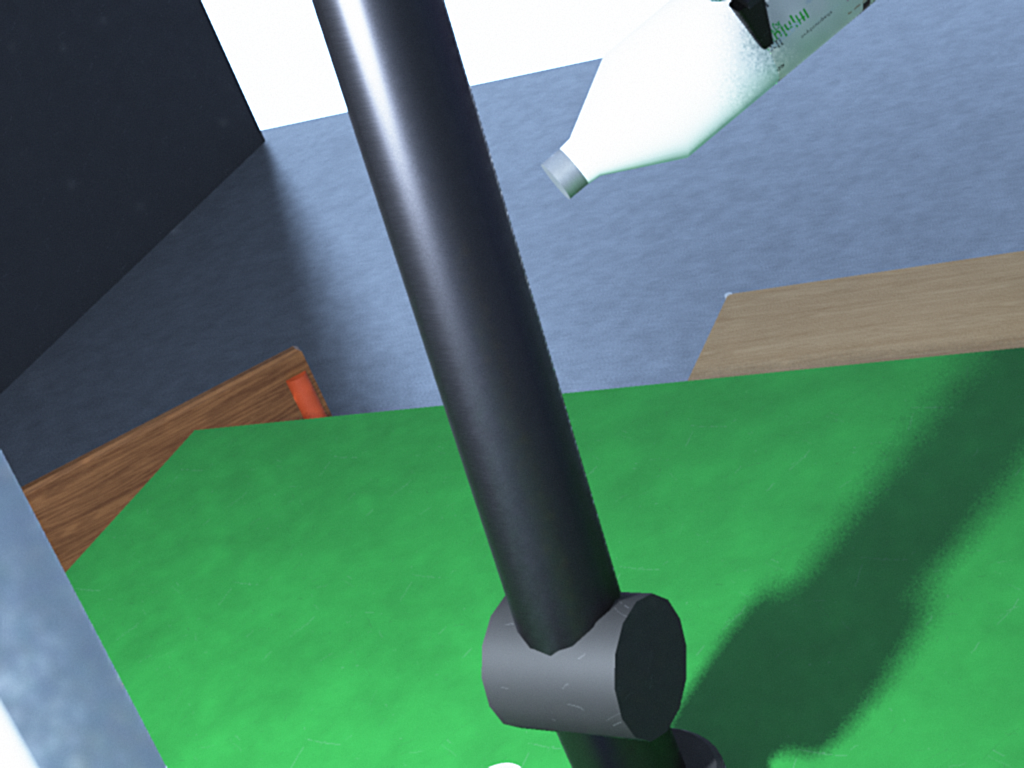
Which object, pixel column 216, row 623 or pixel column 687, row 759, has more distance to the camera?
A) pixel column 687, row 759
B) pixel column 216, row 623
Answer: B
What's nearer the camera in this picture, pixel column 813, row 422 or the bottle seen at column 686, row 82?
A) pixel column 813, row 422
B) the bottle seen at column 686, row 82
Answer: B
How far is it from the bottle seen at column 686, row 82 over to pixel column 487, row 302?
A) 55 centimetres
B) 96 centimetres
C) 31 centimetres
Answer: C
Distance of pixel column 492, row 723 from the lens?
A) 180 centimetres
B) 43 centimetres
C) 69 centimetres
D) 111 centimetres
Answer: D
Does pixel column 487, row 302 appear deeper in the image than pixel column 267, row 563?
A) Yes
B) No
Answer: B
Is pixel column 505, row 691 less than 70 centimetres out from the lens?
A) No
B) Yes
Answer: A
